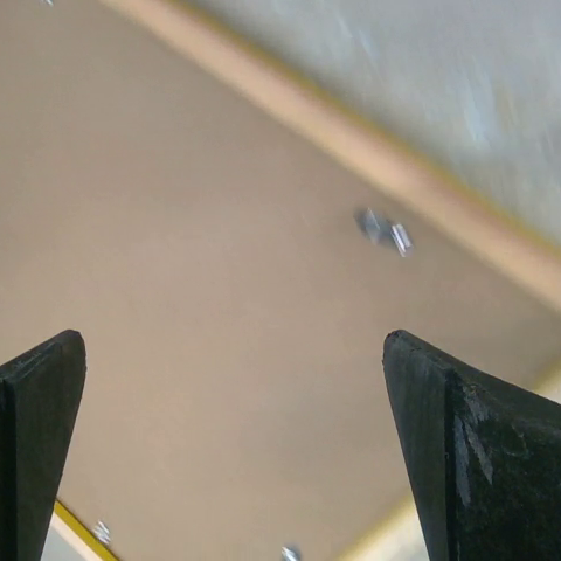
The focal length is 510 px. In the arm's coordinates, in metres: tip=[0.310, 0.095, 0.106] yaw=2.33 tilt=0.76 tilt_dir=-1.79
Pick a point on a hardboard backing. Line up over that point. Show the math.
Hardboard backing: pixel (94, 199)
Going straight down, the gripper lands at: (334, 270)
Error right in the image ~ -0.137 m
Error up in the image ~ 0.024 m
Image right, in the arm's axes = (cos(yaw), sin(yaw)) = (cos(2.33), sin(2.33)) = (-0.688, 0.725)
Image up, in the arm's axes = (-sin(yaw), cos(yaw)) = (-0.725, -0.688)
Move = error right * image right + error up * image up = -0.137 * (-0.688, 0.725) + 0.024 * (-0.725, -0.688) = (0.077, -0.116) m
Target = tip + move = (0.310, 0.095) + (0.077, -0.116) = (0.387, -0.021) m
Distance to move = sqrt(0.077**2 + (-0.116)**2) = 0.139 m
Lined up before the move (within 0.02 m)? 0.139 >= 0.02, so no
